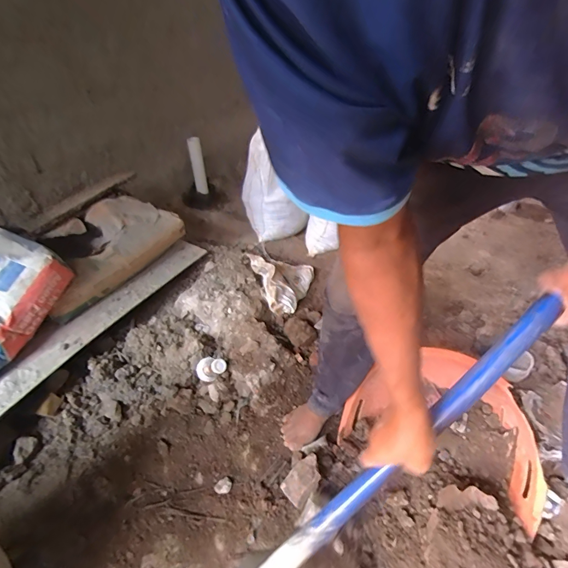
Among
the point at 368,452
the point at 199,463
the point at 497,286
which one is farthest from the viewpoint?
the point at 497,286

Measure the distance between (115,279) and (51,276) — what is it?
197 millimetres

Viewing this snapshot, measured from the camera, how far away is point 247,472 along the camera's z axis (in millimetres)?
850

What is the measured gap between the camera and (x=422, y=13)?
174 mm

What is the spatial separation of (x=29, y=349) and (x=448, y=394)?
3.425ft

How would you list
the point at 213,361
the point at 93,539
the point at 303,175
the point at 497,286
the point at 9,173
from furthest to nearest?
the point at 497,286 → the point at 9,173 → the point at 213,361 → the point at 93,539 → the point at 303,175

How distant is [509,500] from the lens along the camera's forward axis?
2.389ft

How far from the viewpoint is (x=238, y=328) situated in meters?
1.109

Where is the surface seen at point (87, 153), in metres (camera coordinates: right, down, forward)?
(-0.717, -0.477, 1.347)

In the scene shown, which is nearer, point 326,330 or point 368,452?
point 368,452

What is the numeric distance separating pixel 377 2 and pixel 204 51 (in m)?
1.730

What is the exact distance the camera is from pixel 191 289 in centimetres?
126.2

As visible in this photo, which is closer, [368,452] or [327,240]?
[368,452]

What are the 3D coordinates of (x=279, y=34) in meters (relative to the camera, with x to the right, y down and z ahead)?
(-0.002, -0.127, 0.185)

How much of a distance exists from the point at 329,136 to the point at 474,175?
33.1 centimetres

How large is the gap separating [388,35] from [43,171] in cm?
135.8

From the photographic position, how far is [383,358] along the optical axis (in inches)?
16.29

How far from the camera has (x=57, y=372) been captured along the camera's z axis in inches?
38.34

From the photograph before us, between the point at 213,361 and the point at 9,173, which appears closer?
the point at 213,361

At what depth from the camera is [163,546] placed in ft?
2.428

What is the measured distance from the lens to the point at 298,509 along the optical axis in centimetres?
76.5

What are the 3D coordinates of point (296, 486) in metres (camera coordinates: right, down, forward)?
(0.030, 0.447, 0.769)

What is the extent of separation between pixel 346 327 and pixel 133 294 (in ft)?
2.506
